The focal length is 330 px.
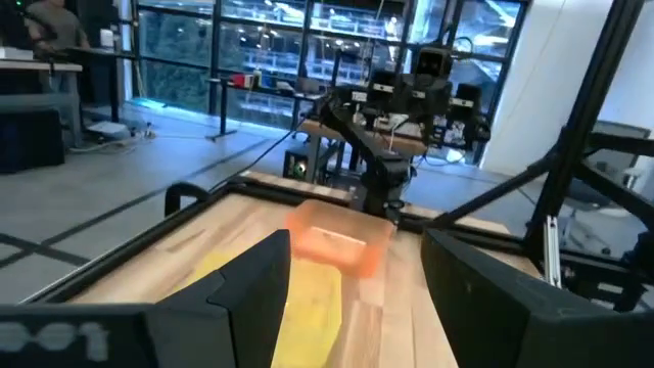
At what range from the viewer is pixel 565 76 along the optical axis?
3.959 metres

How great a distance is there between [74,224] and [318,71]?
11.598 feet

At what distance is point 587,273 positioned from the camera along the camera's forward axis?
0.742m

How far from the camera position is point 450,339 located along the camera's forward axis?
3.47 inches

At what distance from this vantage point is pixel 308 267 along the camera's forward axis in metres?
0.478

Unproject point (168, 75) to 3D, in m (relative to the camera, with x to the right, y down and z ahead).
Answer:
(-2.518, -1.751, 5.131)

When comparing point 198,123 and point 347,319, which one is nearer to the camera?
point 347,319

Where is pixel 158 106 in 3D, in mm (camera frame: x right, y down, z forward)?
(-2759, -1302, 5321)

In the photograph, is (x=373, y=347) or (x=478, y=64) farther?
(x=478, y=64)

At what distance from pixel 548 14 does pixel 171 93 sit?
17.401 feet

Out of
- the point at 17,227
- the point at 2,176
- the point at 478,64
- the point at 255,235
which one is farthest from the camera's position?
the point at 478,64

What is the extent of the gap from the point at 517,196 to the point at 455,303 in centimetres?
459.7

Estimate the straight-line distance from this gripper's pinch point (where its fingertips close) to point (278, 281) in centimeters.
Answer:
3.3

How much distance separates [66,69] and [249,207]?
140.27 inches

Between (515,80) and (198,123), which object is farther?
(198,123)

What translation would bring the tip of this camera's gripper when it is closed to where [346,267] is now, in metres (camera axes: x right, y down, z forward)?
(0.020, 0.119, 0.461)

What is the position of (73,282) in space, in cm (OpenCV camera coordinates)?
(-34.1, 12.7, 43.5)

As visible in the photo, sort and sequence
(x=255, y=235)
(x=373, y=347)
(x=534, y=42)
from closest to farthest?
1. (x=373, y=347)
2. (x=255, y=235)
3. (x=534, y=42)

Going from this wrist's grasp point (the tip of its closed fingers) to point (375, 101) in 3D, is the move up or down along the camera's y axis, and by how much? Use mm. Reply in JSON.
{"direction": "up", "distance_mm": 173}

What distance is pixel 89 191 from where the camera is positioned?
2.671 m

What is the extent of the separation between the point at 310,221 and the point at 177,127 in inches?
192.49

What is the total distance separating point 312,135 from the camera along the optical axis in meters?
2.239

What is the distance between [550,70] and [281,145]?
3531 millimetres

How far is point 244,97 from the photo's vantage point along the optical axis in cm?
509.5

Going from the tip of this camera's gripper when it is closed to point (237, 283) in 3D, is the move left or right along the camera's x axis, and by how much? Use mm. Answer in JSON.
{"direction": "left", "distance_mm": 29}

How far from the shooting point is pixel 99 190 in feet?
8.934

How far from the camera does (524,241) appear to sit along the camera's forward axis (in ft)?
2.491
